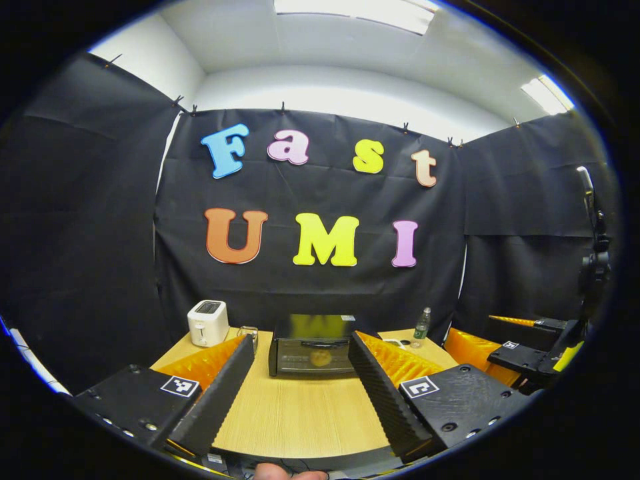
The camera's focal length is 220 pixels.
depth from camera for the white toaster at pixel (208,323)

0.585m

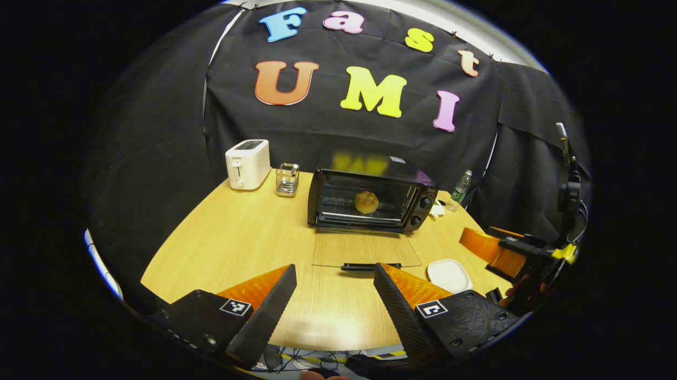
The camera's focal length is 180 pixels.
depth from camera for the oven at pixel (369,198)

0.458m

